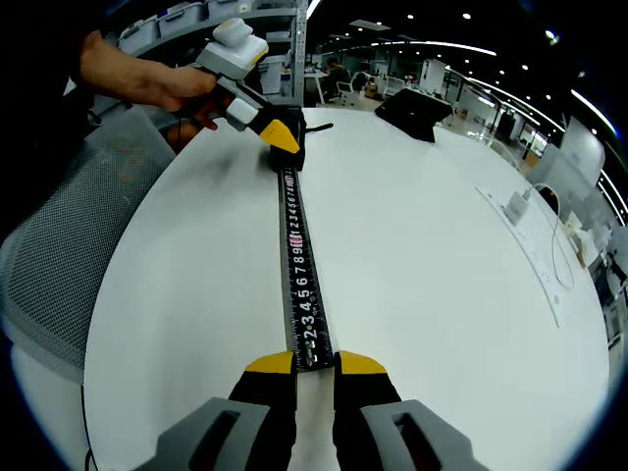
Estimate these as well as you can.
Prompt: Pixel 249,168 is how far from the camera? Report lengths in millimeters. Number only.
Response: 273

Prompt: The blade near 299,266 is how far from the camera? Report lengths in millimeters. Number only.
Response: 159

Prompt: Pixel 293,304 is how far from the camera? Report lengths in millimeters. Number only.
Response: 134

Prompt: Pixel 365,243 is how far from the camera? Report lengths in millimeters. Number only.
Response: 194

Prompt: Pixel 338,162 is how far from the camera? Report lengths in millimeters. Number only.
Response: 294

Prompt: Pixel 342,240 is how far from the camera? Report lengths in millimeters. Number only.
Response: 194

